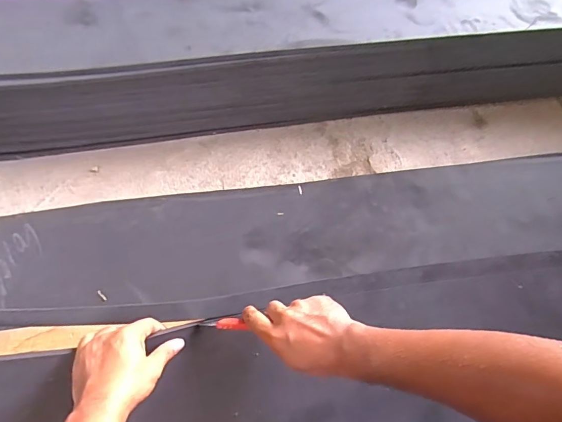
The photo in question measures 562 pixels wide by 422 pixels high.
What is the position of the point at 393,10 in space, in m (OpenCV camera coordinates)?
(0.253, -0.445, 0.866)

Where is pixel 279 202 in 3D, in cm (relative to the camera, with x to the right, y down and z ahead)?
(0.1, -1.9, 83.4)

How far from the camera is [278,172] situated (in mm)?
920

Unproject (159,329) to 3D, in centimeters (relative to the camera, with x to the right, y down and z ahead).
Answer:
(-16.1, 16.0, 54.5)

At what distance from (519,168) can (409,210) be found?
0.25 m

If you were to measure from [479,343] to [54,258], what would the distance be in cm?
78.0

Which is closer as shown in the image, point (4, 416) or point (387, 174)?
point (4, 416)

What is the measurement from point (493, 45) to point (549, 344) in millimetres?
767

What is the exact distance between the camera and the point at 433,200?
2.542ft

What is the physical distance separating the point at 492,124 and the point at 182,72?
28.71 inches

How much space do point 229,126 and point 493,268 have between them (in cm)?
65.6

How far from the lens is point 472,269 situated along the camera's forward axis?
24.91 inches

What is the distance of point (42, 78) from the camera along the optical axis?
2.753 ft

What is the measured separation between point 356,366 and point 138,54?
745mm

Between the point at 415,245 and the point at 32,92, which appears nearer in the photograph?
the point at 415,245

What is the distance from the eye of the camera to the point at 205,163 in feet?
3.09

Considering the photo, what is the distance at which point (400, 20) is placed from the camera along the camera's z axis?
84.5 cm

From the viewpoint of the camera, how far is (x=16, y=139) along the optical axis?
3.078 feet

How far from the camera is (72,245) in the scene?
0.83 meters

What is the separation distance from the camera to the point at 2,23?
35.32 inches

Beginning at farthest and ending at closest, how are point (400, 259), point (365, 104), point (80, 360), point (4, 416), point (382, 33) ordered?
point (365, 104)
point (382, 33)
point (400, 259)
point (4, 416)
point (80, 360)

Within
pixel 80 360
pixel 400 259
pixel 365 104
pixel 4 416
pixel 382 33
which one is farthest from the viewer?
pixel 365 104

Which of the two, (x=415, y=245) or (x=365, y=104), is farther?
(x=365, y=104)
